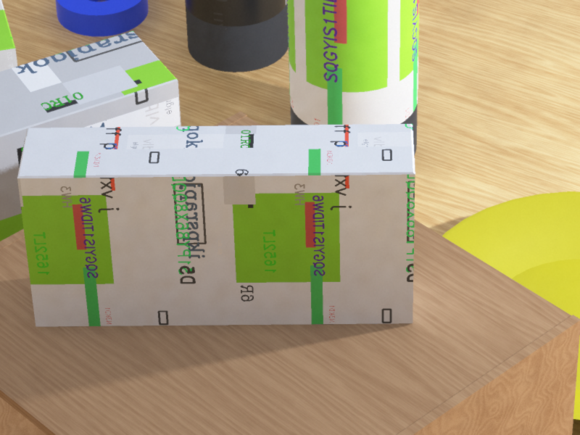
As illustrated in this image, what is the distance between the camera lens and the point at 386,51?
1434 mm

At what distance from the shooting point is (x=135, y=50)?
127.4 cm

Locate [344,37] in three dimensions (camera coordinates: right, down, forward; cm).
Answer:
(3.6, -11.8, 142.1)

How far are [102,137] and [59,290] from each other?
0.079 meters

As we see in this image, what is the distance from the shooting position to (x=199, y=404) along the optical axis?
3.357 feet

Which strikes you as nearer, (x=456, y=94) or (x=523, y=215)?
(x=523, y=215)

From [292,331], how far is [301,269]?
3.6cm

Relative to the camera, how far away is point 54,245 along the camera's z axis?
1038mm

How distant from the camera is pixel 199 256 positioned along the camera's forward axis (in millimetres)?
1041

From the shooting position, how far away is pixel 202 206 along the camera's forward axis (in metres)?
1.022

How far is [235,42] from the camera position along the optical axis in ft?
5.209

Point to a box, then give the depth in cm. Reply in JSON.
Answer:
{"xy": [220, 225], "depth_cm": 102.9}

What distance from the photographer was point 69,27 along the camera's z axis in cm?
165.2

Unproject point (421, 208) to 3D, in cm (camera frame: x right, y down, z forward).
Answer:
(8.9, -0.6, 146.9)

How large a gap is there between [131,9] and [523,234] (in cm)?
38.9

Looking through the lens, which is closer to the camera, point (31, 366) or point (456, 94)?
point (31, 366)

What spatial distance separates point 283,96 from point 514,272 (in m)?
0.260

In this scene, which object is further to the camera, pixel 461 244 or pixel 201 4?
pixel 201 4
